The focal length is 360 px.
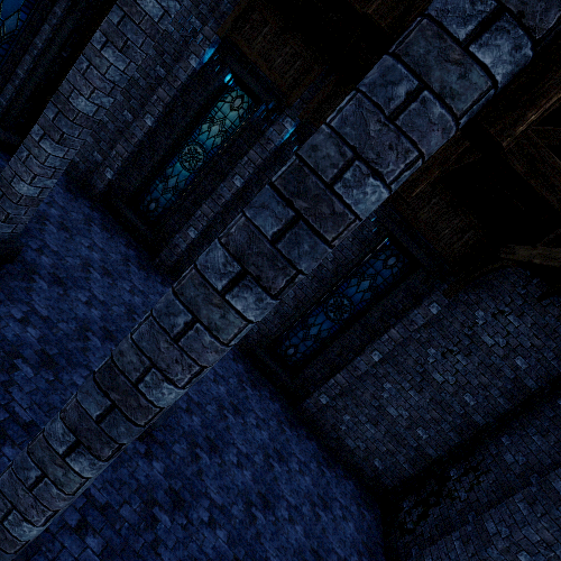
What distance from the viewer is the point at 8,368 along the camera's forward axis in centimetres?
505

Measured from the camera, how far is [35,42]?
7.97m

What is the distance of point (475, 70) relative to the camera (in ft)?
5.37

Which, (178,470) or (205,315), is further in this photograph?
(178,470)

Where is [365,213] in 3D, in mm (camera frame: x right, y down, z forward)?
(432, -339, 1858)

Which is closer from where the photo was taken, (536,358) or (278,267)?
(278,267)

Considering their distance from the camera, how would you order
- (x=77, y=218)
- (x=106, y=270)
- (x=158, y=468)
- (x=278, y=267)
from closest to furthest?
(x=278, y=267) → (x=158, y=468) → (x=106, y=270) → (x=77, y=218)

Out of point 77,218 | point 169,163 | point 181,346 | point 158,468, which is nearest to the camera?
point 181,346

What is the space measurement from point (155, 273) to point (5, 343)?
17.1ft

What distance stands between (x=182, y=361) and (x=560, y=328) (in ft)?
32.8

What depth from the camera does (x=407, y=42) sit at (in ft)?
5.53

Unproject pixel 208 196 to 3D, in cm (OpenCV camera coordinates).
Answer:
(-207, -237, 1028)

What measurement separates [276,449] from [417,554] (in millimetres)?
3686

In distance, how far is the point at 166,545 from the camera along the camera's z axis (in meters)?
4.85

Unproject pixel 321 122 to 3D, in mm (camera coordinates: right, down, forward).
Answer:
(1021, -3948, 9188)

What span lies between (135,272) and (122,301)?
5.06 feet

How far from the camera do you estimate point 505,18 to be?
159 cm

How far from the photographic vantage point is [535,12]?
1.57 m

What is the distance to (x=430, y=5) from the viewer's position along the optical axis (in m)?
1.68

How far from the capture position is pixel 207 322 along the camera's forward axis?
6.66 feet

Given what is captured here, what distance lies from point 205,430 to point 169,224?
607cm

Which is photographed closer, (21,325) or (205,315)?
(205,315)

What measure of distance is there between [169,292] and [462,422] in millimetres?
9967
